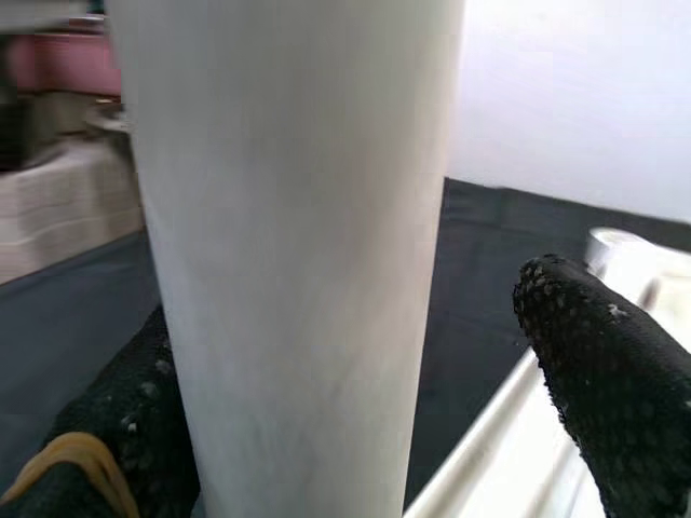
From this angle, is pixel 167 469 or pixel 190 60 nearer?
pixel 190 60

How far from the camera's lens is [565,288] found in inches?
3.24

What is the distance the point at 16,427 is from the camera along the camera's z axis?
0.862 ft

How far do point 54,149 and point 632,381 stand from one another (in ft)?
3.15

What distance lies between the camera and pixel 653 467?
0.06 m

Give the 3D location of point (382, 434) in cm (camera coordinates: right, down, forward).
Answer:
(0.5, 2.5, 6.1)

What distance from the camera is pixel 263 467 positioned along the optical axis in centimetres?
5.8

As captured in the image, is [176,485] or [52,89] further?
[52,89]

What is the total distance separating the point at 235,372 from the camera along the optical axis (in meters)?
0.05

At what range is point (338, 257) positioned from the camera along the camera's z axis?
48 millimetres

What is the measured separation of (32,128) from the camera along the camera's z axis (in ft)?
2.70

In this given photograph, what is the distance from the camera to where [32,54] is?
2.625ft

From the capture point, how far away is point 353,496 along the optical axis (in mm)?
65

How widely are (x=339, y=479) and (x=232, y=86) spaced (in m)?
0.05

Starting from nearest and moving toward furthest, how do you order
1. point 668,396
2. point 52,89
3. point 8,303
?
point 668,396, point 8,303, point 52,89

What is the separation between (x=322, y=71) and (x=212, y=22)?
10mm

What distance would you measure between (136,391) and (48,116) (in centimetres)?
98.3

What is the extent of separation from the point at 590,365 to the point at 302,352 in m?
0.05

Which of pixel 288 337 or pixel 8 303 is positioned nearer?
pixel 288 337

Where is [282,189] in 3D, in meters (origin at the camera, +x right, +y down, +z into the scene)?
(-0.006, -0.007, 0.044)

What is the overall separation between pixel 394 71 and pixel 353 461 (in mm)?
50

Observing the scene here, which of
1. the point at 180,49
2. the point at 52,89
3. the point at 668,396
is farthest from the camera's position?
the point at 52,89

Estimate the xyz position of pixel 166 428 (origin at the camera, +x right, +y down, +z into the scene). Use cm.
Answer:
(-2.5, 2.4, 6.2)
